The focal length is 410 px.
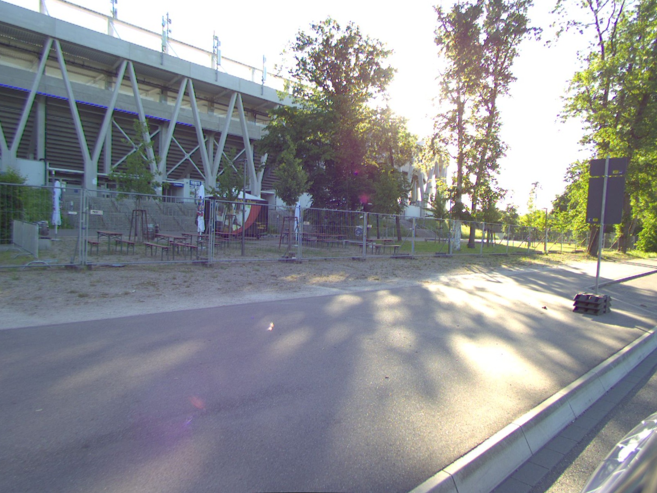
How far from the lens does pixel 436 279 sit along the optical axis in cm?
1192

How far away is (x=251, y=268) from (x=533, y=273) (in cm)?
1018

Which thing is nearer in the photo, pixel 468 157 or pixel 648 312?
pixel 648 312

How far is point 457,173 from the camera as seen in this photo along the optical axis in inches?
1203

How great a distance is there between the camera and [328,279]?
10581 mm

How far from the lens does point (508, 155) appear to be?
29470 millimetres

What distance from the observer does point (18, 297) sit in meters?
6.35

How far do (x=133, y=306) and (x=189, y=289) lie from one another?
176cm

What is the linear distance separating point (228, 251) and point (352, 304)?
1183 centimetres

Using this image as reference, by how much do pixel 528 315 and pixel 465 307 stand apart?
1025 millimetres

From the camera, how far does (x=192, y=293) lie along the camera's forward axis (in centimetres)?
765

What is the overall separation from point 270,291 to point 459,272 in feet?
26.5

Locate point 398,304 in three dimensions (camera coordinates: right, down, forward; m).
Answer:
(1.30, 1.04, 7.77)

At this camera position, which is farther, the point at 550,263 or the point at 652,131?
the point at 652,131

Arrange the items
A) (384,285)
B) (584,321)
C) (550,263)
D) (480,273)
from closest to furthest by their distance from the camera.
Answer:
(584,321) → (384,285) → (480,273) → (550,263)

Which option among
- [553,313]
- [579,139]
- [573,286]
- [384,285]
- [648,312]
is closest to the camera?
[553,313]

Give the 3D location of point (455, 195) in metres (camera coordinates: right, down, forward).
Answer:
(9.20, -3.58, 30.38)

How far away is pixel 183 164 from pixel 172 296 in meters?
70.4

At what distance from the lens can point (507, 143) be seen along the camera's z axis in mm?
31694

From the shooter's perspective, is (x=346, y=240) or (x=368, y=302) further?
(x=346, y=240)

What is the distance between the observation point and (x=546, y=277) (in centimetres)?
1444

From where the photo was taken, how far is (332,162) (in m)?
36.3

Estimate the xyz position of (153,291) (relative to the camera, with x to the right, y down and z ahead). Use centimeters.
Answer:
(-333, 82, 756)
